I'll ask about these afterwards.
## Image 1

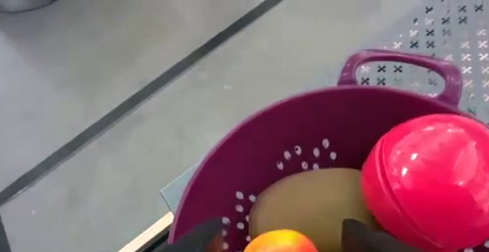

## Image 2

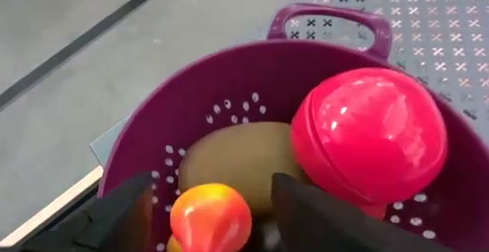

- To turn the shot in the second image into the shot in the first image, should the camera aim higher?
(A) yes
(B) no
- (A) yes
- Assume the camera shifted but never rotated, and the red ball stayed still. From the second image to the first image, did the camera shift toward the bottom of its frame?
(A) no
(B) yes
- (A) no
